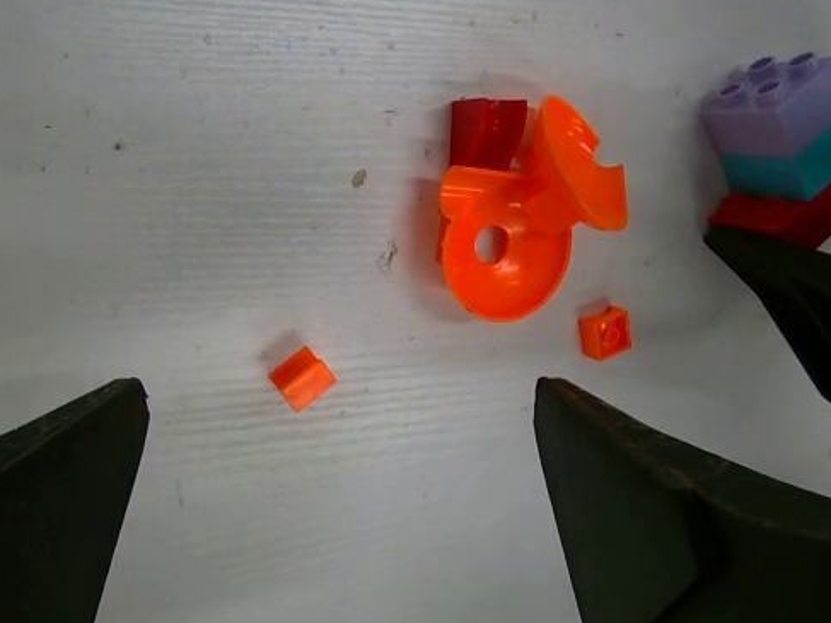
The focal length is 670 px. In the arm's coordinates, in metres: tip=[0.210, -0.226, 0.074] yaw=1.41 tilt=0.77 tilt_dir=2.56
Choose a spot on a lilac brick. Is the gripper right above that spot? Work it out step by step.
Lilac brick: pixel (775, 106)
Going straight down, the gripper lands at: (267, 334)
Error right in the picture ≈ 0.168 m
Error up in the picture ≈ 0.071 m
Picture right, in the arm's axes = (cos(yaw), sin(yaw)) = (cos(1.41), sin(1.41)) = (0.160, 0.987)
Picture up, in the arm's axes = (-sin(yaw), cos(yaw)) = (-0.987, 0.160)
Move = error right · picture right + error up · picture up = 0.168 · (0.160, 0.987) + 0.071 · (-0.987, 0.160) = (-0.043, 0.177) m
New position = tip + move = (0.210, -0.226) + (-0.043, 0.177) = (0.167, -0.049) m
Length of the move = √((-0.043)² + 0.177²) = 0.182 m
Lined up (within 0.02 m)? 0.182 ≥ 0.02, so no
